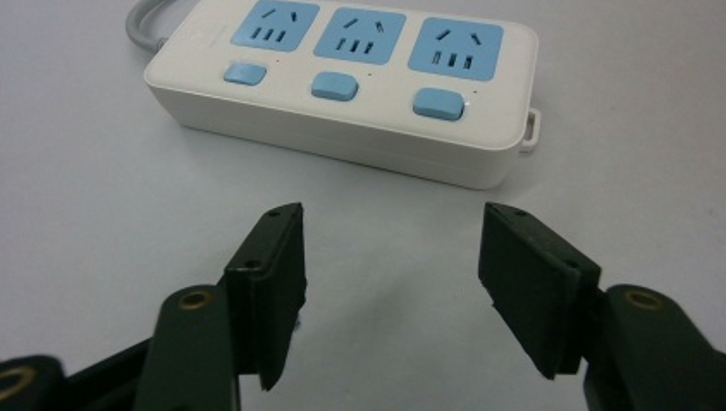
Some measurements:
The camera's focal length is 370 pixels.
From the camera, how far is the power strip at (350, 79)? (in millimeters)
150 mm.

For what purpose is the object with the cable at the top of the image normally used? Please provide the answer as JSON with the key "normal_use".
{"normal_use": "supplying mains electricity to several devices"}

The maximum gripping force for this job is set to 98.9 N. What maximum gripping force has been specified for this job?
98.9 N

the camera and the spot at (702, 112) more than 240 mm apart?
Nope.

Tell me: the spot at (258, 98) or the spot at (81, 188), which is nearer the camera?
The spot at (258, 98).

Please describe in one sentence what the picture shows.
A white power strip with blue sockets and switches lies on a pale surface beyond the two dark jaws of a gripper.

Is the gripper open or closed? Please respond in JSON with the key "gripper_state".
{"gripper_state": "open"}

